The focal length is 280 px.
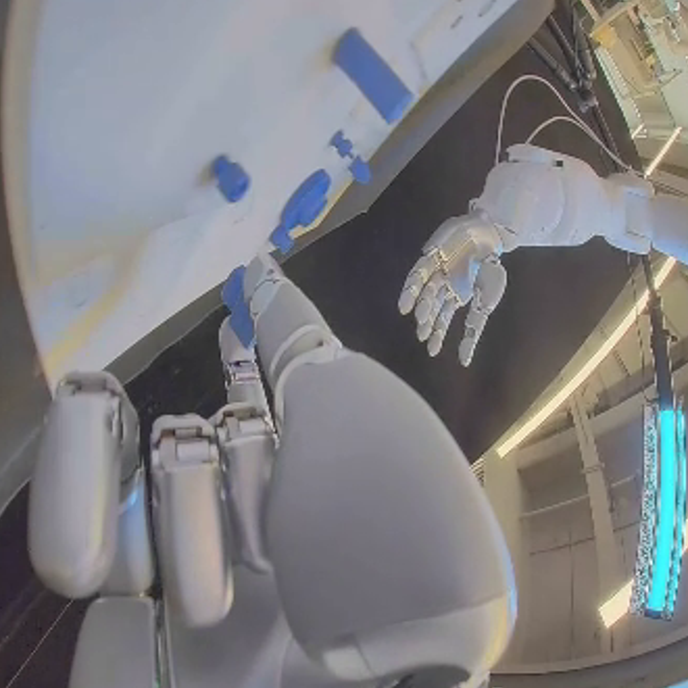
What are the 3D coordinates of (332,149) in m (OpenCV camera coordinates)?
(-0.007, -0.138, 0.230)

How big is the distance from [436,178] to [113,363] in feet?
2.447

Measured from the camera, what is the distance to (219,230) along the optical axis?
17.8cm

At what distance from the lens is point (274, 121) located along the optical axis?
0.409 feet

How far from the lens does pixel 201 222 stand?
14.5cm

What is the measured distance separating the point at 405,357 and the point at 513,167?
84.9 cm

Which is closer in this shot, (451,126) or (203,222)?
(203,222)

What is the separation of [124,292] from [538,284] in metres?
1.278

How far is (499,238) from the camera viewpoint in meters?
0.332

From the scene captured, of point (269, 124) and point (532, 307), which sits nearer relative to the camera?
point (269, 124)

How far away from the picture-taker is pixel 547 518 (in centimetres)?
229.3

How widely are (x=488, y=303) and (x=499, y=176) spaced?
13.4cm

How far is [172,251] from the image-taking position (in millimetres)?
141

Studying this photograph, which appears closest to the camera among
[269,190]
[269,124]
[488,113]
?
[269,124]

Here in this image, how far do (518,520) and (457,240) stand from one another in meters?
2.918

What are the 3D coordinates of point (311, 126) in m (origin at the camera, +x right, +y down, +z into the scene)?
(-0.018, -0.113, 0.164)

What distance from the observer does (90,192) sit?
0.060 m

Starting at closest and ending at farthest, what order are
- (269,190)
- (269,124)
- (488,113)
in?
(269,124) → (269,190) → (488,113)

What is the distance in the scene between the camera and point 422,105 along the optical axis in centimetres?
33.4

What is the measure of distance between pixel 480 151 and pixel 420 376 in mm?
722

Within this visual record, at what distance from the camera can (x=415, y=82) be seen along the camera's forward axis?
0.236 metres

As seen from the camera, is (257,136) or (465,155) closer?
(257,136)

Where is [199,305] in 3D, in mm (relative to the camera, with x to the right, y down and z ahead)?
(-143, -34, 258)
